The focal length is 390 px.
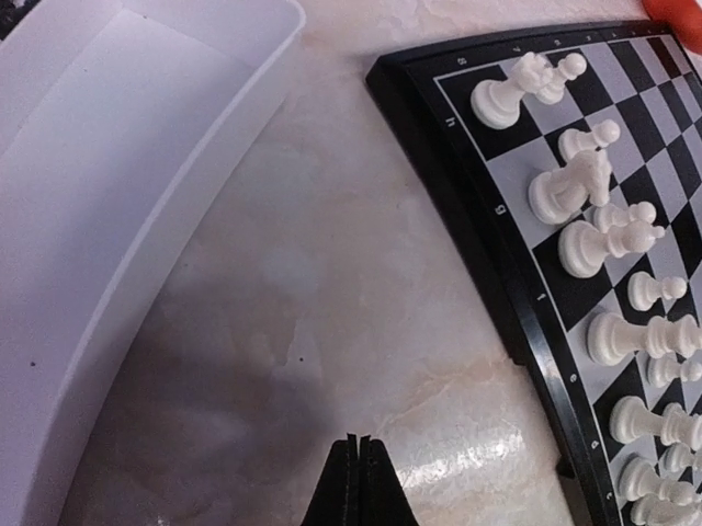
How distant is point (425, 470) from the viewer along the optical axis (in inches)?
4.46

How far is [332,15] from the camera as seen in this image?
0.129 m

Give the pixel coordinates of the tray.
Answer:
[165,219]

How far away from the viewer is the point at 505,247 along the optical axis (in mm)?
114

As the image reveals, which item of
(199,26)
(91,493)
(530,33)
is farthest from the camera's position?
(530,33)

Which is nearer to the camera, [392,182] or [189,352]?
[189,352]

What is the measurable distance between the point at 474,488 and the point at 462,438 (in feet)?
0.070

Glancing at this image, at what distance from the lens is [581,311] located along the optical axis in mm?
119

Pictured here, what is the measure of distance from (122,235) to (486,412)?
5.13 inches

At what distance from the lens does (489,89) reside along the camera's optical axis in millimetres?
116

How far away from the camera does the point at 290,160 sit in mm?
116

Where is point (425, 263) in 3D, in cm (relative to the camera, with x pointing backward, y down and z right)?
(-12.3, 0.0, 2.3)

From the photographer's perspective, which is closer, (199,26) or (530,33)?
(199,26)

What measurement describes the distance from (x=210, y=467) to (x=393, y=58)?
0.461ft

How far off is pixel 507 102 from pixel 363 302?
8.1 centimetres

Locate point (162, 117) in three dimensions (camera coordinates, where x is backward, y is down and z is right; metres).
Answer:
(-0.108, -0.047, -0.060)

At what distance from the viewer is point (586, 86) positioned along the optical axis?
0.457 feet

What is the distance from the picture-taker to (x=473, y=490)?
0.382 ft
